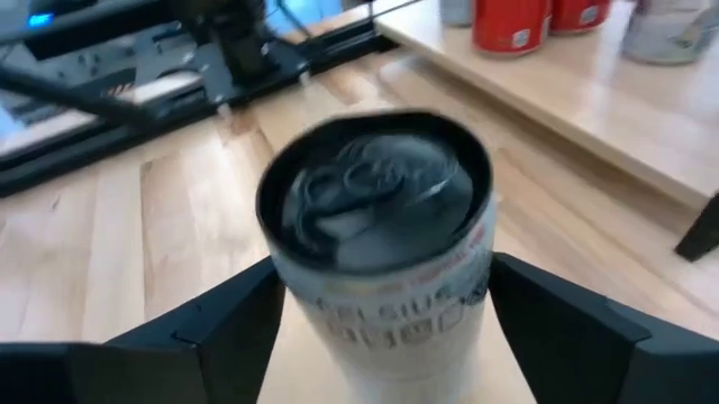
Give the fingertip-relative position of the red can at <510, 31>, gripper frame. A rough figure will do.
12 centimetres to the right, 8 centimetres up and 24 centimetres forward.
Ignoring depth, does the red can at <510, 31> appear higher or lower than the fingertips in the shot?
Higher.
